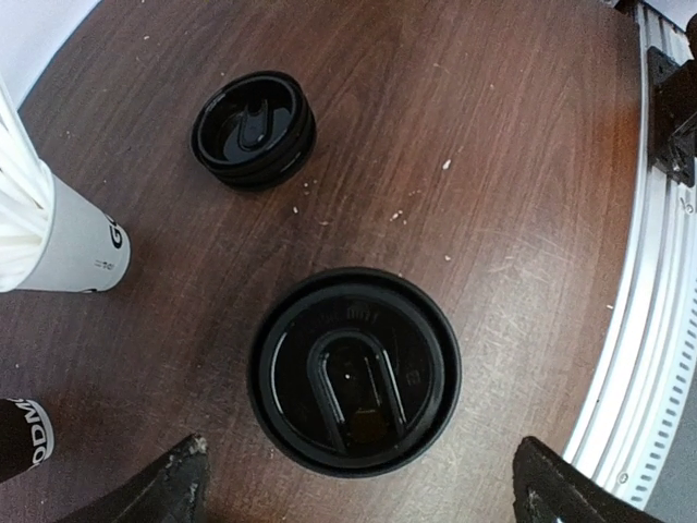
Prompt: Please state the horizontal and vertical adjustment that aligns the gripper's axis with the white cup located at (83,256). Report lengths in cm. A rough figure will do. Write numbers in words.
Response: left: nineteen centimetres / up: one centimetre

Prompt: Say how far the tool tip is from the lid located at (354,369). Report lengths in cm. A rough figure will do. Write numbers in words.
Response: five centimetres

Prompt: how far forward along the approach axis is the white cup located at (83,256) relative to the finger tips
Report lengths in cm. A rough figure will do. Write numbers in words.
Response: twelve centimetres

